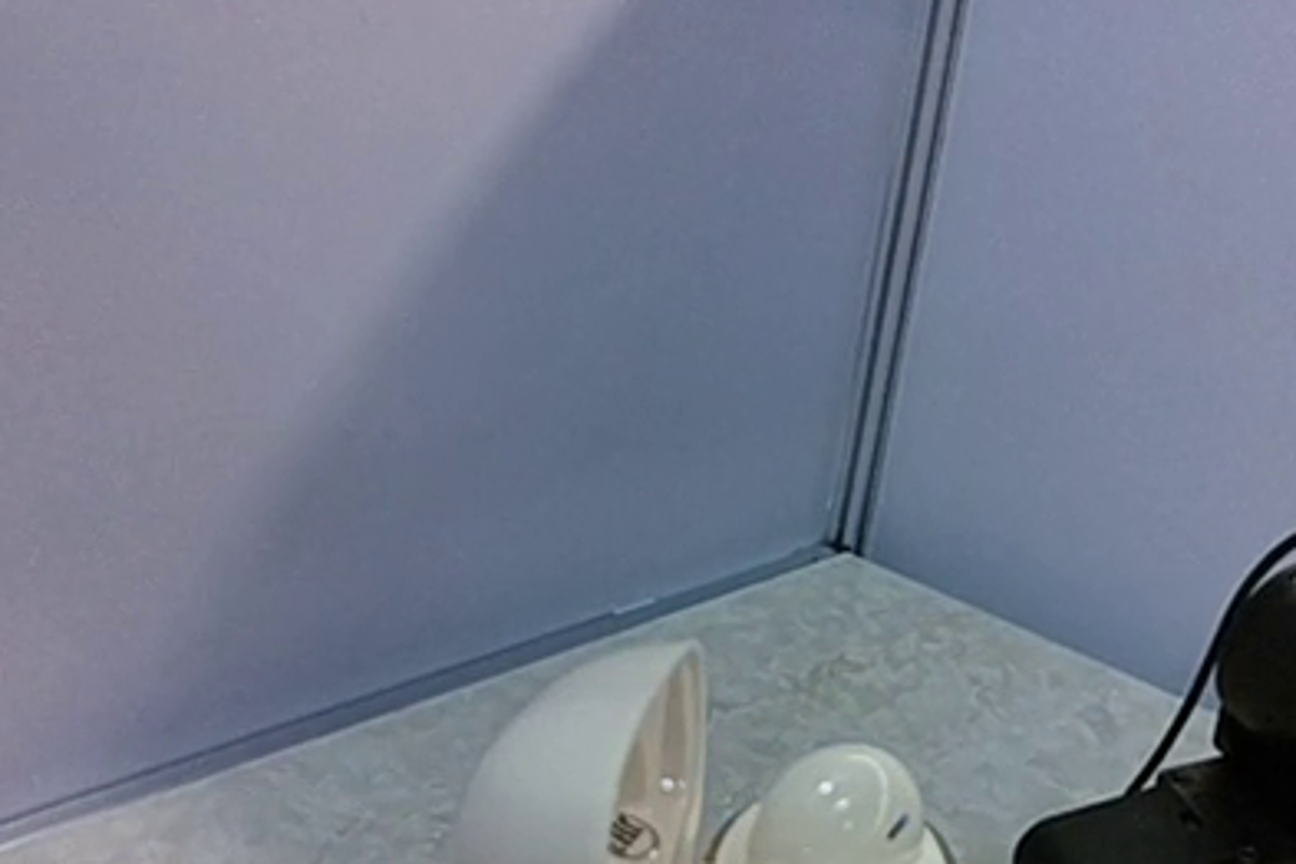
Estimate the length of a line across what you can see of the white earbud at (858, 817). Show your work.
Physical span ≈ 1.3 cm
Endpoints: (760, 817), (921, 817)
Apparent span = 921 - 760 = 161 px
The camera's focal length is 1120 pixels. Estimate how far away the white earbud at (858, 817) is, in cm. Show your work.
Distance = focal length · physical span / apparent span = 1120 · 1.3 / 161 = 9.0 cm
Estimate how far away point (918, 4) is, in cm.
89.8
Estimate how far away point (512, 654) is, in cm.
75.2
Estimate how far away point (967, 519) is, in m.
1.025
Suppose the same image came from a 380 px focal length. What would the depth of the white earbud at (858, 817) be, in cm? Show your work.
Distance = focal length · physical span / apparent span = 380 · 1.3 / 161 = 3.1 cm
